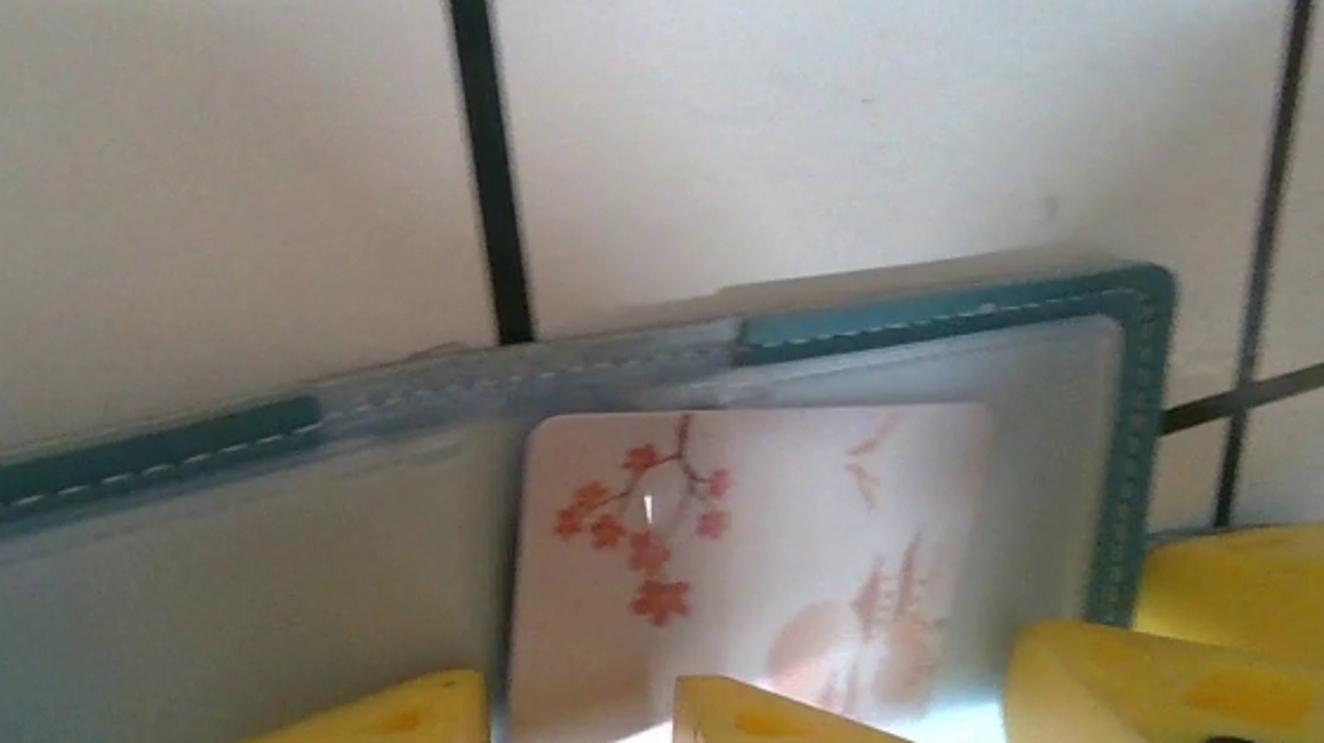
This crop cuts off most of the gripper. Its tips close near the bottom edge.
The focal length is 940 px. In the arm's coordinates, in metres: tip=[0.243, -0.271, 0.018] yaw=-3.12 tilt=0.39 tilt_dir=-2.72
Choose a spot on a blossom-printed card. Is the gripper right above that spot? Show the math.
Blossom-printed card: pixel (770, 548)
Where the gripper would land: (570, 705)
Error right in the picture ≈ 0.022 m
Error up in the picture ≈ 0.014 m
Picture right, in the arm's axes = (cos(yaw), sin(yaw)) = (cos(-3.12), sin(-3.12)) = (-1.000, -0.022)
Picture up, in the arm's axes = (-sin(yaw), cos(yaw)) = (0.022, -1.000)
Move = error right × picture right + error up × picture up = 0.022 × (-1.000, -0.022) + 0.014 × (0.022, -1.000) = (-0.022, -0.014) m
Target = tip + move = (0.243, -0.271) + (-0.022, -0.014) = (0.221, -0.285) m
Length of the move = √((-0.022)² + (-0.014)²) = 0.026 m
Lined up (within 0.02 m)? 0.026 ≥ 0.02, so no
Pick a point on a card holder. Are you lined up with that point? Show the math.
Card holder: pixel (53, 626)
Where the gripper would land: (570, 705)
Error right in the picture ≈ -0.047 m
Error up in the picture ≈ 0.015 m
Picture right, in the arm's axes = (cos(yaw), sin(yaw)) = (cos(-3.12), sin(-3.12)) = (-1.000, -0.022)
Picture up, in the arm's axes = (-sin(yaw), cos(yaw)) = (0.022, -1.000)
Move = error right × picture right + error up × picture up = -0.047 × (-1.000, -0.022) + 0.015 × (0.022, -1.000) = (0.047, -0.014) m
Target = tip + move = (0.243, -0.271) + (0.047, -0.014) = (0.290, -0.285) m
Length of the move = √(0.047² + (-0.014)²) = 0.049 m
Lined up (within 0.02 m)? 0.049 ≥ 0.02, so no
